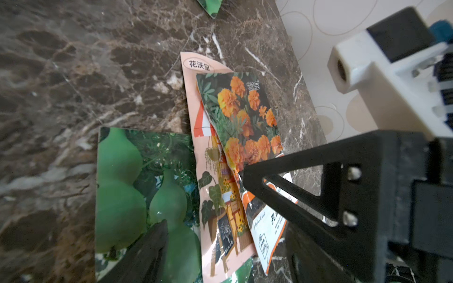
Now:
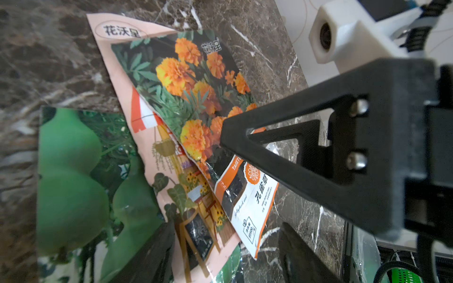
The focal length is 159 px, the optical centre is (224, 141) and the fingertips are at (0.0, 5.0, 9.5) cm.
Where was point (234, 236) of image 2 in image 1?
[250, 246]
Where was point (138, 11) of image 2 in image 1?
[170, 40]
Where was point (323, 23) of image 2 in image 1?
[337, 59]
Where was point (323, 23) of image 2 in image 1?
[338, 59]
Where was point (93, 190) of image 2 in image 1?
[134, 198]
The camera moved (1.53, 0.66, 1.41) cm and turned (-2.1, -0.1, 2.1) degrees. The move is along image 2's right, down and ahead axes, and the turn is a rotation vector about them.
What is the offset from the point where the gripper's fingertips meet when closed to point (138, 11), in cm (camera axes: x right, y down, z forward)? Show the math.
Match in image 1: (170, 40)
Lens distortion: small
With the camera's turn undone = (170, 40) rotated by (2.1, 0.1, -2.1) degrees = (165, 34)
Disparity in x = 165 - 138 = 27 px
Pixels from centre = 165 - 224 = -59 px
Depth = (focal length · move right - pixels from centre · move ahead) / disparity = (159 · 1.53 - (-59) · 1.41) / 27 = (243.27 - (-83.19)) / 27 = 326.46 / 27 = 12.1 cm
Right of the camera ≈ -6.6 cm
Down from the camera ≈ -9.3 cm
From the fingertips = (right, down, depth) - fingertips = (-6.6, -9.3, 12.1) - (0.0, 5.0, 9.5) = (-6.6, -14.3, 2.6) cm
Between the fingers? no
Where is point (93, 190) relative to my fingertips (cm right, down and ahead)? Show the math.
Match in image 1: (134, 198)
Lens distortion: small
With the camera's turn undone = (134, 198) rotated by (2.1, 0.1, -2.1) degrees = (138, 195)
Disparity in x = 138 - 93 = 45 px
Pixels from centre = 138 - 224 = -86 px
Depth = (focal length · move right - pixels from centre · move ahead) / disparity = (159 · 1.53 - (-86) · 1.41) / 45 = (243.27 - (-121.26)) / 45 = 364.53 / 45 = 8.1 cm
Right of the camera = (x - centre x) · depth / focal length = (93 - 224) · 8.1 / 159 = -6.7 cm
Down from the camera = (y - centre y) · depth / focal length = (190 - 141) · 8.1 / 159 = 2.5 cm
From the fingertips = (right, down, depth) - fingertips = (-6.7, 2.5, 8.1) - (0.0, 5.0, 9.5) = (-6.7, -2.5, -1.4) cm
Between the fingers? no
